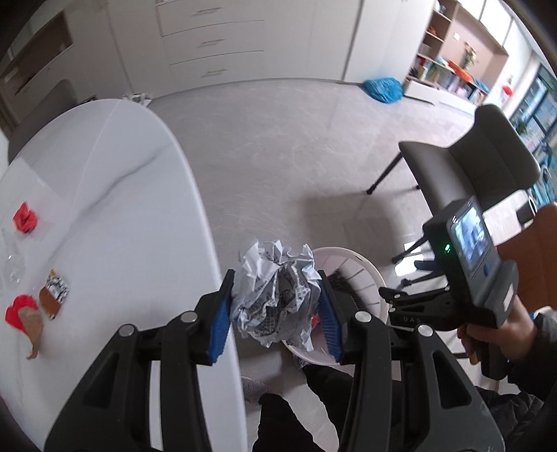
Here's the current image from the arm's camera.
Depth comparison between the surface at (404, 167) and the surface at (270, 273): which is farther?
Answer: The surface at (404, 167)
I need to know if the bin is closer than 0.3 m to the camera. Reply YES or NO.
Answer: NO
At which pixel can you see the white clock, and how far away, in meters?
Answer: No white clock visible
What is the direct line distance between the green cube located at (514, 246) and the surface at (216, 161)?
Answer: No green cube visible
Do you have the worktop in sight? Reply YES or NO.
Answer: YES
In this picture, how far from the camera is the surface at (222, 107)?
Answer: 1.431 m
